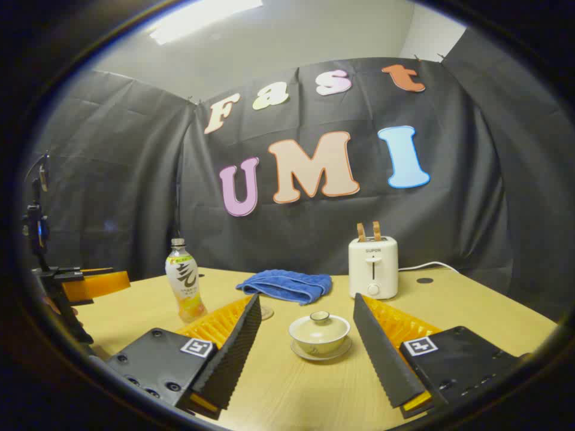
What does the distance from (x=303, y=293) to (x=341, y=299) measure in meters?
0.11

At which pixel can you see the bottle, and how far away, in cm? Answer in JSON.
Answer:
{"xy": [185, 289], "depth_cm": 29.4}

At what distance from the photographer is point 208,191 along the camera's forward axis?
3.394ft

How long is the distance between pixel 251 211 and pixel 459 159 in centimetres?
95.8

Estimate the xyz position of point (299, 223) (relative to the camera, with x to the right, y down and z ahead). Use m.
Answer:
(0.051, 0.040, 0.853)

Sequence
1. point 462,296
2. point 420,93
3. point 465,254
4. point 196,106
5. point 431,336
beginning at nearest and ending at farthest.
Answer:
1. point 431,336
2. point 462,296
3. point 465,254
4. point 420,93
5. point 196,106

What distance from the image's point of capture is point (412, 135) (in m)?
0.64

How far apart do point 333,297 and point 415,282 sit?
281mm

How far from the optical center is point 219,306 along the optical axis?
0.45 m

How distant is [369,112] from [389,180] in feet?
1.34

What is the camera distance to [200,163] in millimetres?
1077

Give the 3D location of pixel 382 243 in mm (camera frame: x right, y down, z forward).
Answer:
(233, 78, 434)

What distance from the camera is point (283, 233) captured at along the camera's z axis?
877mm

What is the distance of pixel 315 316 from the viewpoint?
23.6 cm

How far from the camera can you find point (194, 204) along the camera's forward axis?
41.37 inches

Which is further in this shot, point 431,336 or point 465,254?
point 465,254

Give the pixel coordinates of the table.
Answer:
(490, 315)

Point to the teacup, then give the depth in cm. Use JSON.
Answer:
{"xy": [320, 334], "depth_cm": 21.2}

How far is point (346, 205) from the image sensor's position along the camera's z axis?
77.3 centimetres

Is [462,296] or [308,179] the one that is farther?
[308,179]
